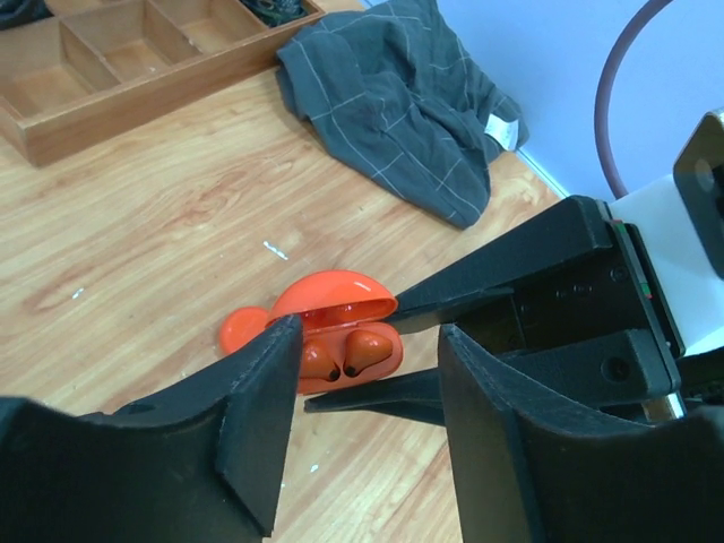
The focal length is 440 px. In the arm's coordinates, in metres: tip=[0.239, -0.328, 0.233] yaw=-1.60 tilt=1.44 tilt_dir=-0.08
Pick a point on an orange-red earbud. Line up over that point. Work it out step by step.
Orange-red earbud: at (368, 347)
Spot straight below the gripper: (358, 339)
Gap right in the picture ≈ 0.004 m
Gap up in the picture ≈ -0.003 m
Picture right, in the arm's axes = (cos(yaw), sin(yaw)) = (cos(-1.60), sin(-1.60)) = (-0.029, -1.000)
Picture up, in the arm's axes = (-sin(yaw), cos(yaw)) = (1.000, -0.029)
Move = gap right × picture right + gap up × picture up = 0.004 × (-0.029, -1.000) + (-0.003) × (1.000, -0.029) = (-0.003, -0.004) m
New position = tip + move = (0.239, -0.328) + (-0.003, -0.004) = (0.236, -0.332) m
Distance to move = √((-0.003)² + (-0.004)²) = 0.005 m
Already lined up (within 0.02 m)? 0.005 < 0.02, so yes
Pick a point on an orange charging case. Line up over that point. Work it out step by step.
Orange charging case: at (341, 304)
Spot straight below the gripper: (358, 339)
Gap right in the picture ≈ -0.010 m
Gap up in the picture ≈ 0.007 m
Picture right, in the arm's axes = (cos(yaw), sin(yaw)) = (cos(-1.60), sin(-1.60)) = (-0.029, -1.000)
Picture up, in the arm's axes = (-sin(yaw), cos(yaw)) = (1.000, -0.029)
Move = gap right × picture right + gap up × picture up = -0.010 × (-0.029, -1.000) + 0.007 × (1.000, -0.029) = (0.007, 0.010) m
New position = tip + move = (0.239, -0.328) + (0.007, 0.010) = (0.246, -0.318) m
Distance to move = √(0.007² + 0.010²) = 0.012 m
Already lined up (within 0.02 m)? 0.012 < 0.02, so yes
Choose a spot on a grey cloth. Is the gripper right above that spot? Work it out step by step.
Grey cloth: at (398, 102)
Spot straight below the gripper: (358, 339)
Gap right in the picture ≈ 0.086 m
Gap up in the picture ≈ 0.362 m
Picture right, in the arm's axes = (cos(yaw), sin(yaw)) = (cos(-1.60), sin(-1.60)) = (-0.029, -1.000)
Picture up, in the arm's axes = (-sin(yaw), cos(yaw)) = (1.000, -0.029)
Move = gap right × picture right + gap up × picture up = 0.086 × (-0.029, -1.000) + 0.362 × (1.000, -0.029) = (0.360, -0.096) m
New position = tip + move = (0.239, -0.328) + (0.360, -0.096) = (0.599, -0.424) m
Distance to move = √(0.360² + (-0.096)²) = 0.373 m
Lined up (within 0.02 m)? 0.373 ≥ 0.02, so no
